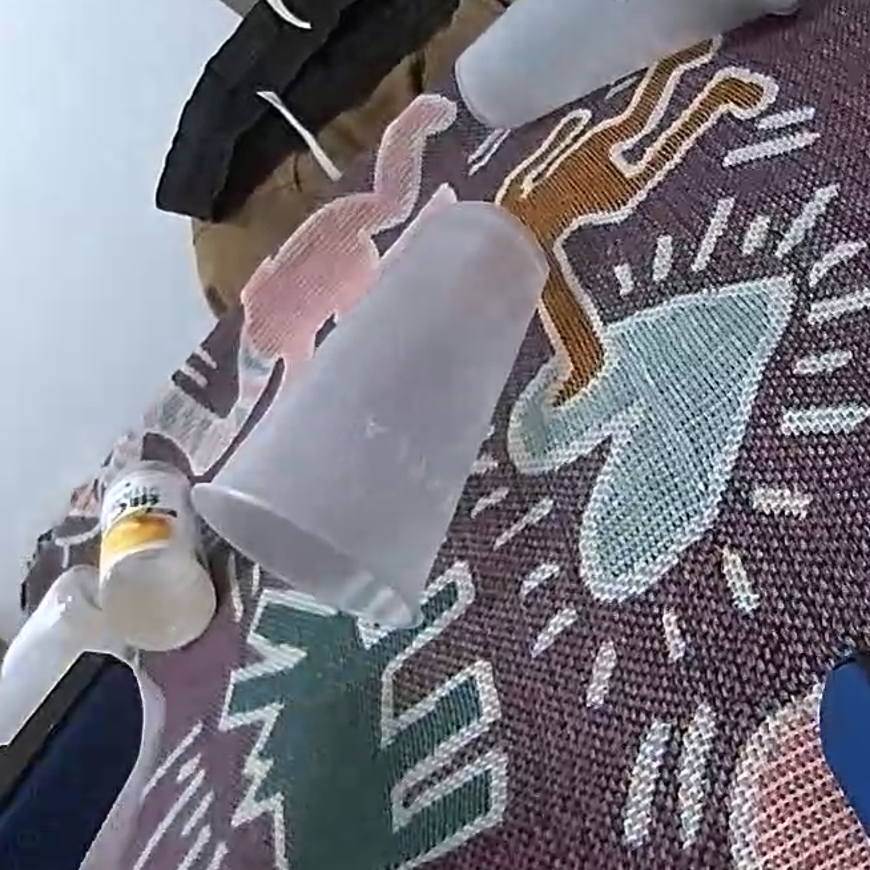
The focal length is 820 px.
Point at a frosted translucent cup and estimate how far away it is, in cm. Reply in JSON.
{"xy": [342, 492], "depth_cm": 24.3}
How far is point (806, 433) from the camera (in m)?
0.198
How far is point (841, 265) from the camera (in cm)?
21.9
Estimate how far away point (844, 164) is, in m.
0.238
